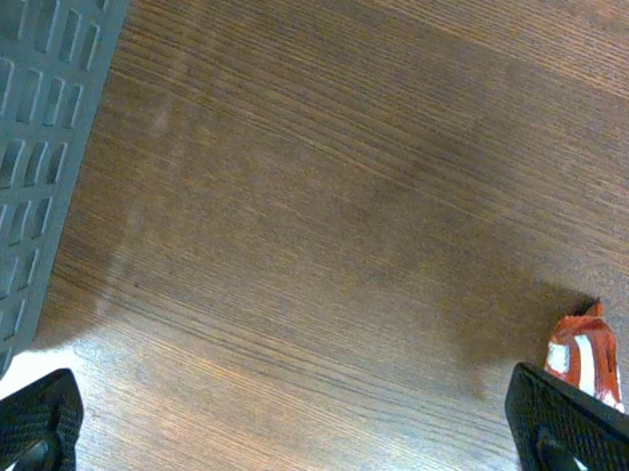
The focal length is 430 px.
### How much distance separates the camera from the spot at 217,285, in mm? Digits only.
324

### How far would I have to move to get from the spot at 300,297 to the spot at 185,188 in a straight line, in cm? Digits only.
11.7

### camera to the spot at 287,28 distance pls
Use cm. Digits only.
29.9

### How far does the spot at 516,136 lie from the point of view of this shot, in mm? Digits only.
301

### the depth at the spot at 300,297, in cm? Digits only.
32.2

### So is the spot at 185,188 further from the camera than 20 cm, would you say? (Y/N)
Y.

